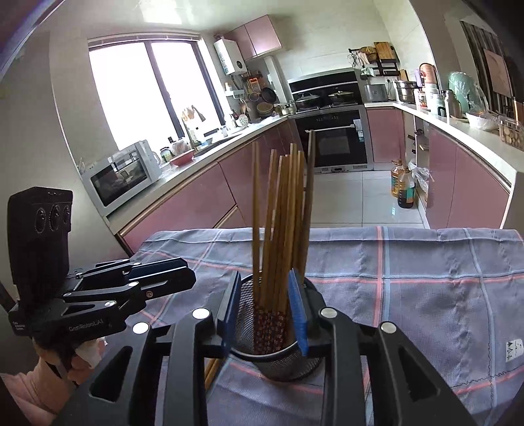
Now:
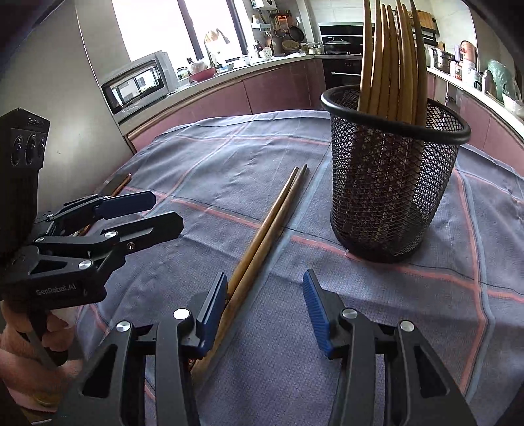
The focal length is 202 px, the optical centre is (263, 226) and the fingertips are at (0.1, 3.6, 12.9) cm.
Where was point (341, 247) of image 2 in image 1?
[257, 371]
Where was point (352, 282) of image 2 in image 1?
[261, 393]
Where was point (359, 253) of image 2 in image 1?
[268, 377]
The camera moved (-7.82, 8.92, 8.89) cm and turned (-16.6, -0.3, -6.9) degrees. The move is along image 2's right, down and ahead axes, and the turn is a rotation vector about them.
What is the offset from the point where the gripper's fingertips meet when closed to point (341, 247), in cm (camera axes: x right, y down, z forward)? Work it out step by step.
Same point in image 1: (257, 371)
Lens distortion: too large to triangulate
Estimated depth ≈ 14.0 cm
Right of the camera ≈ 5.7 cm
Down from the camera ≈ 1.5 cm
Offset = (right, down, depth) − fingertips = (5.7, 1.5, 14.0) − (0.1, 3.6, 12.9) = (5.6, -2.1, 1.1) cm
Would closing now pinch that exact spot? no
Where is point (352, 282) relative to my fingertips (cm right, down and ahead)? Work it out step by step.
Same point in image 1: (261, 393)
Lens distortion: too large to triangulate
Estimated depth ≈ 11.9 cm
Right of the camera ≈ 5.8 cm
Down from the camera ≈ 3.6 cm
Offset = (right, down, depth) − fingertips = (5.8, 3.6, 11.9) − (0.1, 3.6, 12.9) = (5.7, 0.0, -1.0) cm
Would closing now pinch that exact spot? no
